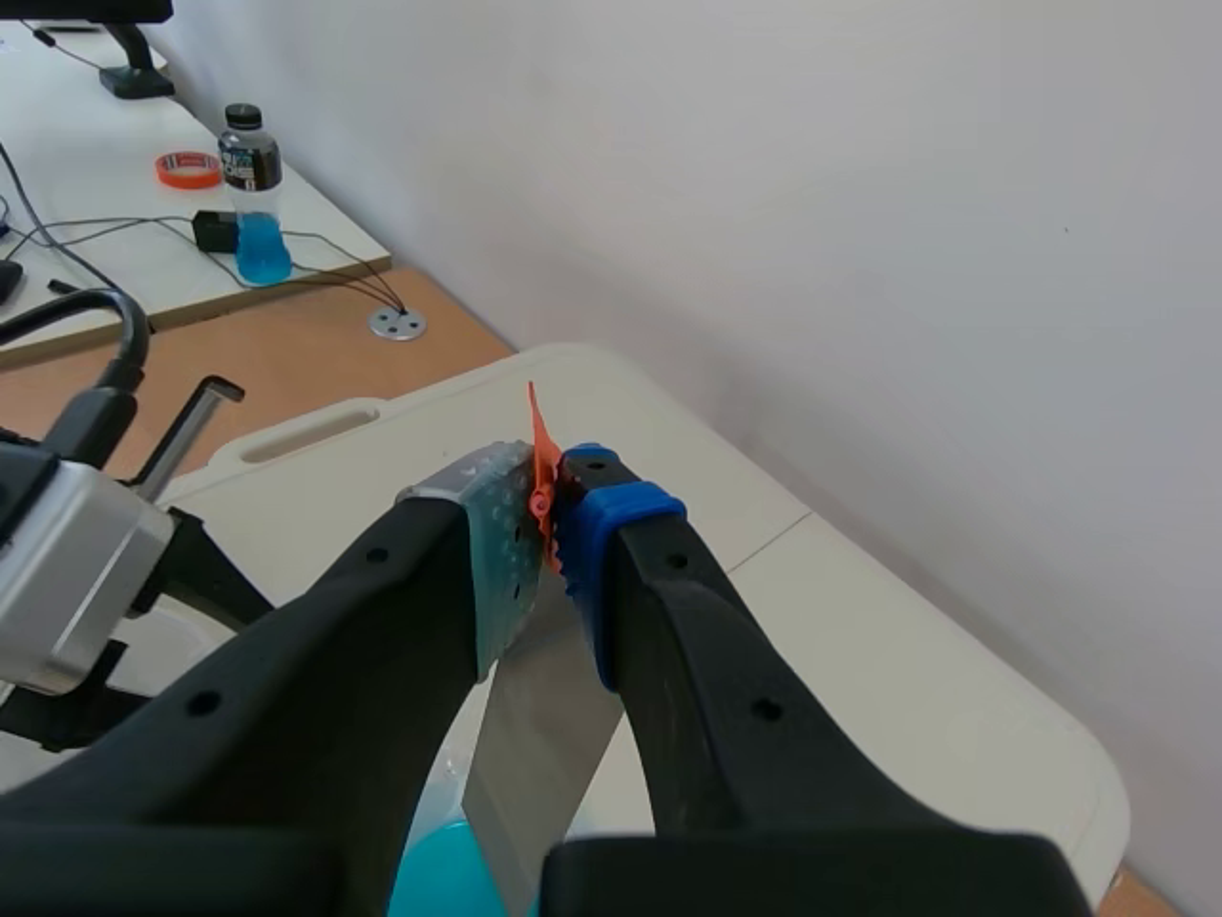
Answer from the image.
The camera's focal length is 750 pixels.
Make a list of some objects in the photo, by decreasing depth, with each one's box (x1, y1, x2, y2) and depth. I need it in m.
black monitor stand: [99, 23, 176, 99], 1.301 m
black power adapter: [191, 210, 239, 254], 0.993 m
bottle with blue liquid: [220, 103, 292, 285], 0.874 m

